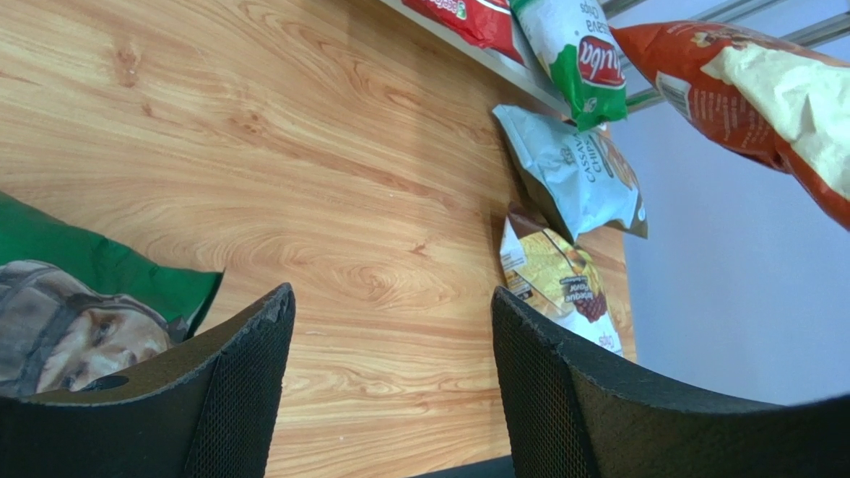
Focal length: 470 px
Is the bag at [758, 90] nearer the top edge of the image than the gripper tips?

Yes

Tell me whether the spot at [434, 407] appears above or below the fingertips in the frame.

Below

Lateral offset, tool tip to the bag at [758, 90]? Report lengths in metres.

0.25 m to the right

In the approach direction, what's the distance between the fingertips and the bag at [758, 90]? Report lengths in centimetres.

Approximately 20 cm

